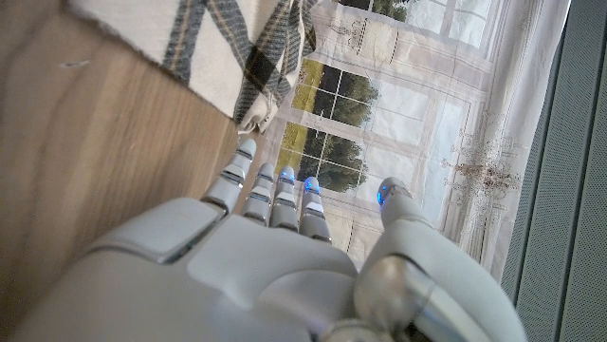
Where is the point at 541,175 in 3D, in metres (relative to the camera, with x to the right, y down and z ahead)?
(1.435, -0.016, 1.293)

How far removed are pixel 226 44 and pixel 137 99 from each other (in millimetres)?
119

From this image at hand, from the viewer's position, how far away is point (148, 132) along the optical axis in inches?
5.68

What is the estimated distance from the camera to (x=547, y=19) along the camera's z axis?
693mm

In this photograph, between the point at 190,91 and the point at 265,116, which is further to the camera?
the point at 265,116

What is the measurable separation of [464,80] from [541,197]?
116.6cm

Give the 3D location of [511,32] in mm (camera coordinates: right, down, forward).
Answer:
(673, -442, 694)

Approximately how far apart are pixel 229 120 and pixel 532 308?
182.2cm

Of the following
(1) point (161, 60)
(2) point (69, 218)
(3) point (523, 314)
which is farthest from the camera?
(3) point (523, 314)

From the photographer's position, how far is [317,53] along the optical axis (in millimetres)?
653

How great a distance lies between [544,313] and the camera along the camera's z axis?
115.0 centimetres

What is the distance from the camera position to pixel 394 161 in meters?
0.658

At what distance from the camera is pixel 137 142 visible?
13.8 cm

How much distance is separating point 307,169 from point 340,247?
0.786 feet

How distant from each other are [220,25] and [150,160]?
130 mm

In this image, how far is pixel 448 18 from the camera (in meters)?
0.679

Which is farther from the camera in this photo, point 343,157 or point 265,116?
point 343,157

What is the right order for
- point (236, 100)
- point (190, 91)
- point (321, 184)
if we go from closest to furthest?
point (190, 91), point (236, 100), point (321, 184)

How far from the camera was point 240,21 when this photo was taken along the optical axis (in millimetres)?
233

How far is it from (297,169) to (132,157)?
507 mm

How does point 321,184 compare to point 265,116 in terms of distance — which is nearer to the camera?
point 265,116

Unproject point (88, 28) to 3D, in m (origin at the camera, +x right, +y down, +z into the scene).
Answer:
(-0.096, -0.060, 0.092)

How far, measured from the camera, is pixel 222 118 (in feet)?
0.877
